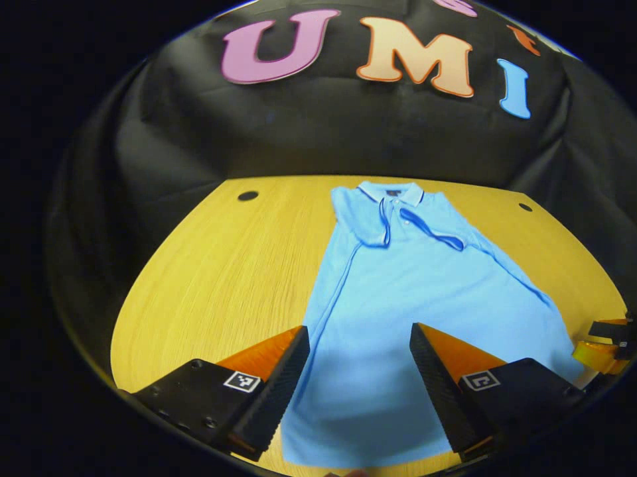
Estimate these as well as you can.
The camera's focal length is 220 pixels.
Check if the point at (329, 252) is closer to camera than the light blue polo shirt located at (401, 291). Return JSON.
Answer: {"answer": false}
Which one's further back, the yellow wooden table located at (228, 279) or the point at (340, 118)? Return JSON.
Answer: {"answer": "point at (340, 118)"}
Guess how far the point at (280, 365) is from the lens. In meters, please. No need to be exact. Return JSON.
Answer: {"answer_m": 0.09}
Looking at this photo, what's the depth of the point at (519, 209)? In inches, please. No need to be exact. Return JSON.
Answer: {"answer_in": 16}
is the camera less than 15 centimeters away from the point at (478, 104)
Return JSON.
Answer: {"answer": false}
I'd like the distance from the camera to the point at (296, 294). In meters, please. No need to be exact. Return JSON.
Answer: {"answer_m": 0.26}
